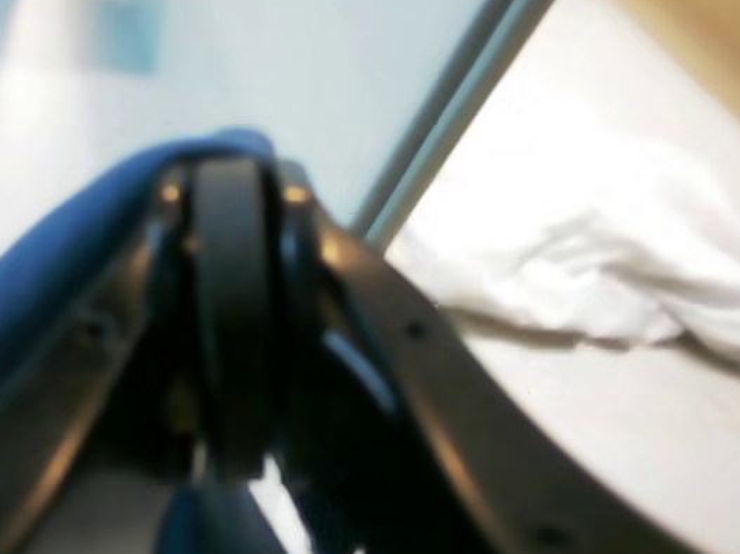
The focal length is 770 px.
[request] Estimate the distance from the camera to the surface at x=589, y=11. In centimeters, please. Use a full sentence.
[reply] The z-distance from the camera to the surface at x=589, y=11 is 117.9 centimetres.
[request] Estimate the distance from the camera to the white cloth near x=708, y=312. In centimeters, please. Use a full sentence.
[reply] The z-distance from the camera to the white cloth near x=708, y=312 is 65.6 centimetres.
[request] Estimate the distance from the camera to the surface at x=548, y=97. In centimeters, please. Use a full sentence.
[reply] The z-distance from the camera to the surface at x=548, y=97 is 84.9 centimetres.
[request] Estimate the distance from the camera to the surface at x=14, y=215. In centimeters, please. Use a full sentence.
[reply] The z-distance from the camera to the surface at x=14, y=215 is 43.5 centimetres.
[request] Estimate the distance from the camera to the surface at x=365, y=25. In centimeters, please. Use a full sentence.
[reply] The z-distance from the camera to the surface at x=365, y=25 is 32.7 centimetres.
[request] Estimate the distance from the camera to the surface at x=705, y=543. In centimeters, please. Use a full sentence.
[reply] The z-distance from the camera to the surface at x=705, y=543 is 51.9 centimetres.
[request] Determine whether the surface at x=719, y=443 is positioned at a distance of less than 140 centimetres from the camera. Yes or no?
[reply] Yes.
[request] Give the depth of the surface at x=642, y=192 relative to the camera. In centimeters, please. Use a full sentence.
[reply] The depth of the surface at x=642, y=192 is 72.5 centimetres.
